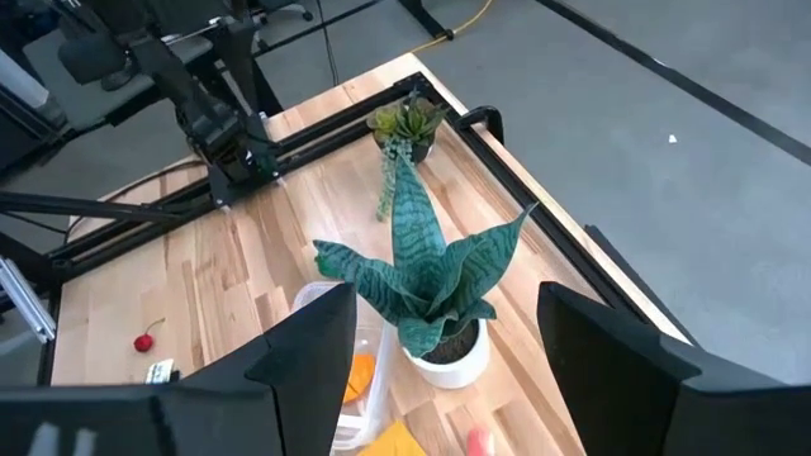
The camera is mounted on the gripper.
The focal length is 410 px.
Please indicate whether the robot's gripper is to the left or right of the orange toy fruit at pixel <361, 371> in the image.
Right.

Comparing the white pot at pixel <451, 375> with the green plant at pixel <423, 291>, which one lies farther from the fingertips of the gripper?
The white pot.

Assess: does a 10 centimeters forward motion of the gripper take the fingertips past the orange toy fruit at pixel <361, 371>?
No.

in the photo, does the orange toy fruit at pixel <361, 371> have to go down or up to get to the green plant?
Up.

